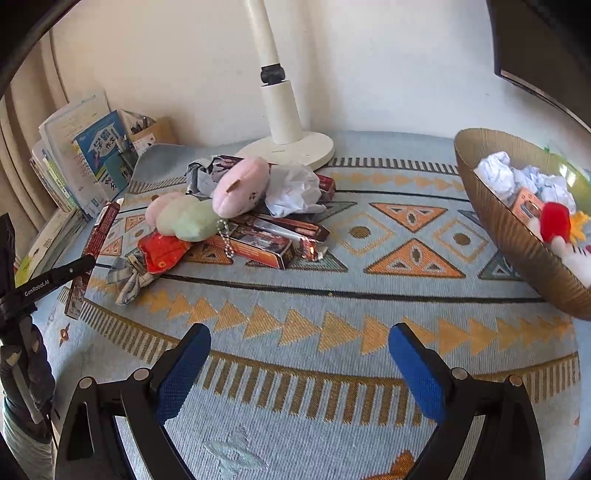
Prompt: Depth comparison between the counter at (296, 406) and pixel (149, 364): which is farther? Format: JSON
Response: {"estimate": "pixel (149, 364)"}

Prompt: How far from the camera would you say pixel (115, 174) is in centimeters? Format: JSON
Response: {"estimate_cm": 42}

Prompt: Distance from pixel (440, 310) to the counter at (296, 406) in centimeters? Format: JSON
Response: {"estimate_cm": 12}

Prompt: Under 10 centimetres from the camera, pixel (423, 388)? Format: JSON
Response: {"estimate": true}

Prompt: I wonder if pixel (440, 310) is further away from the camera than pixel (405, 409). Format: JSON
Response: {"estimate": true}

